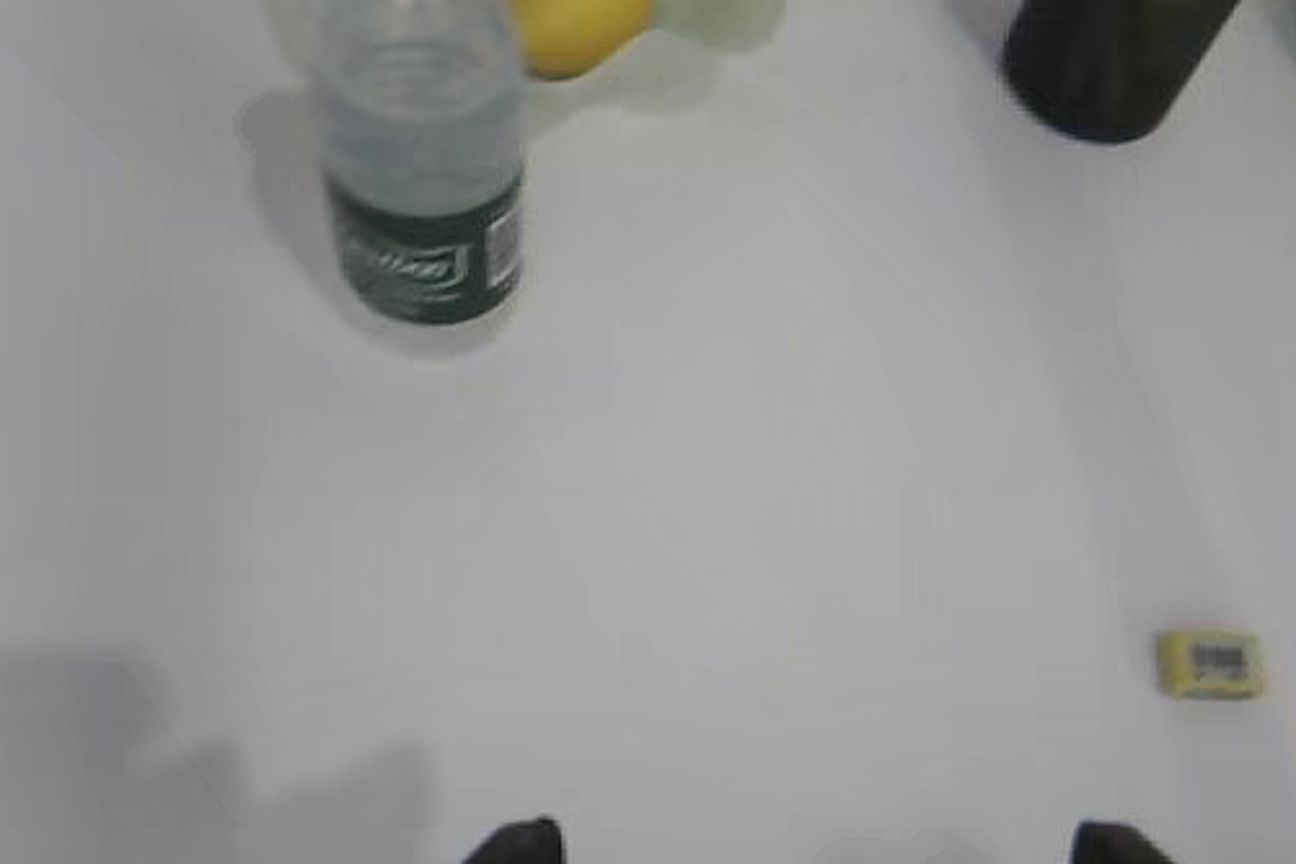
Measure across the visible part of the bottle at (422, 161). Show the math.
Physical span: about 5.5 cm
Endpoints: (322, 161), (521, 161)
Apparent span = 521 - 322 = 199 px
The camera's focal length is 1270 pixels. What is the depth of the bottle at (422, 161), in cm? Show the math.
Distance from the camera = focal length * physical span / apparent span = 1270 * 5.5 / 199 = 35.1 cm
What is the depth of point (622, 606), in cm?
40.9
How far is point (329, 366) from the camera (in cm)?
42.4
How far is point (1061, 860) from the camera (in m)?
0.41
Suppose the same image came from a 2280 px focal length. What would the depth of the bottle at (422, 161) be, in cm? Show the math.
Distance from the camera = focal length * physical span / apparent span = 2280 * 5.5 / 199 = 63.0 cm
